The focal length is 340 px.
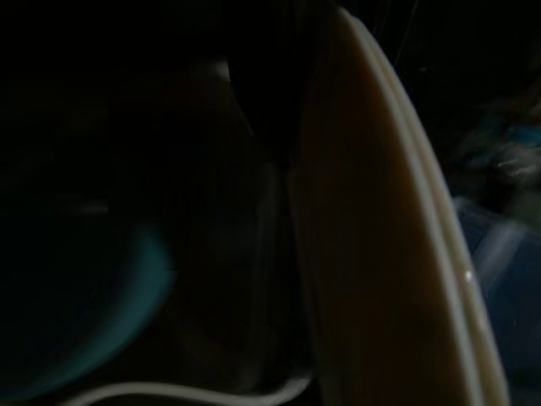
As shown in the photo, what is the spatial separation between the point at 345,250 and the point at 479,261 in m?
0.49

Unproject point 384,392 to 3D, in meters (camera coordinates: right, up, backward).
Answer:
(0.026, -0.042, -0.075)

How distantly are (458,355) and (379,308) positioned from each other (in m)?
0.02

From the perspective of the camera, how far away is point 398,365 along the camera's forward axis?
0.07m

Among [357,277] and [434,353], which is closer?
[434,353]

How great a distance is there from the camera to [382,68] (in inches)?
2.66

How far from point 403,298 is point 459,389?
0.02m

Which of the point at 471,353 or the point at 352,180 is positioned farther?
the point at 352,180

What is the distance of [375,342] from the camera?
0.07m

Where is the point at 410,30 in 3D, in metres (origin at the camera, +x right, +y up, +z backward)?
(0.063, 0.080, -0.149)

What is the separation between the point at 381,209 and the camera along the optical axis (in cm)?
6.8

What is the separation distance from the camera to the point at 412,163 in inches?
2.48

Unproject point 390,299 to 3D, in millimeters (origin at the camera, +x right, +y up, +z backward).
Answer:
(24, -19, -68)

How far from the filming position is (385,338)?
7.0cm

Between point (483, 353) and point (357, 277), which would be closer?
point (483, 353)

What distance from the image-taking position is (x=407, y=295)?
2.46 inches

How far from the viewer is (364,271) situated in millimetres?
76

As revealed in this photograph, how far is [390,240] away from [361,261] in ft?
0.04

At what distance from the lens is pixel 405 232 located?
0.205 feet

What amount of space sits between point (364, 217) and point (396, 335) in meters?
0.03

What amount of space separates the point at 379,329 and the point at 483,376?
0.02 metres
